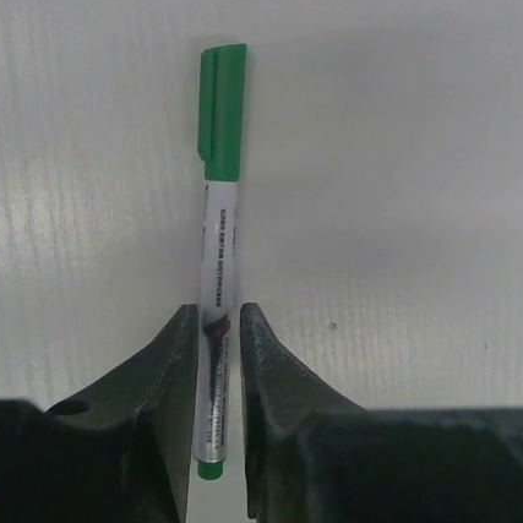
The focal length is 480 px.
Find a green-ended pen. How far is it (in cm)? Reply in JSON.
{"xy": [222, 72], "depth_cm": 13.9}
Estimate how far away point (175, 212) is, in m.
0.153
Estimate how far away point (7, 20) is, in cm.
13.9
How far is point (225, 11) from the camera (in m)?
0.147
